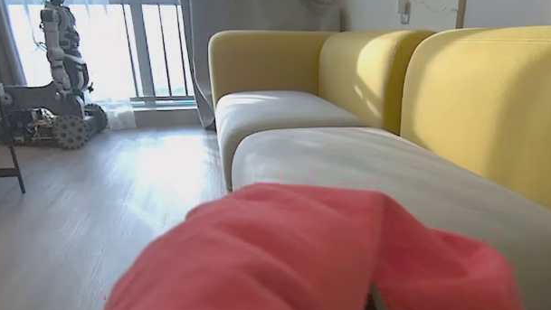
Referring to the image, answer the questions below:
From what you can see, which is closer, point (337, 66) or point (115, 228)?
point (115, 228)

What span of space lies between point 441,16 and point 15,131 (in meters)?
2.633

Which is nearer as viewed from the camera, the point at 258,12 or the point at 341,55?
the point at 341,55

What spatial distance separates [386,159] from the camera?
104.2cm

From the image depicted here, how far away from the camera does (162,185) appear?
84.21 inches

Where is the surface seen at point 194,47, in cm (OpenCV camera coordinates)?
(-55.6, -74.8, 343.1)

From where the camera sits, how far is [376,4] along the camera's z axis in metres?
2.599

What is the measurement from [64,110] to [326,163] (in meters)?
2.421

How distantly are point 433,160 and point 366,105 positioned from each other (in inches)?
31.10

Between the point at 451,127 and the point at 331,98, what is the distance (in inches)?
46.68

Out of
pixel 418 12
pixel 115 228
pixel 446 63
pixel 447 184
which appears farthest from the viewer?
pixel 418 12

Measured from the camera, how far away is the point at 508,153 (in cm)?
92.9

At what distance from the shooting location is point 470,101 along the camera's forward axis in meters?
1.099

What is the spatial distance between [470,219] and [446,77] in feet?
2.108

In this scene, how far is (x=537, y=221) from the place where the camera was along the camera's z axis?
0.698m

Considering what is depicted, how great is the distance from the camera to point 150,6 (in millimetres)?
3665

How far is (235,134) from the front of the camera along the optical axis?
1692 millimetres

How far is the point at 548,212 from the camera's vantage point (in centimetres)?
75.2

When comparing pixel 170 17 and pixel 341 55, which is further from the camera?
pixel 170 17

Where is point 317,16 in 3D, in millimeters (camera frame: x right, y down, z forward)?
(306, -973, 3353)

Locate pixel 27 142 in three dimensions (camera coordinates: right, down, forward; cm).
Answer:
(-154.2, -6.4, 307.3)

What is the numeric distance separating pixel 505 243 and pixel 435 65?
0.822 meters

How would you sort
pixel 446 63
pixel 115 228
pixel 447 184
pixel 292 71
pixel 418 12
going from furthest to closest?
pixel 292 71
pixel 418 12
pixel 115 228
pixel 446 63
pixel 447 184
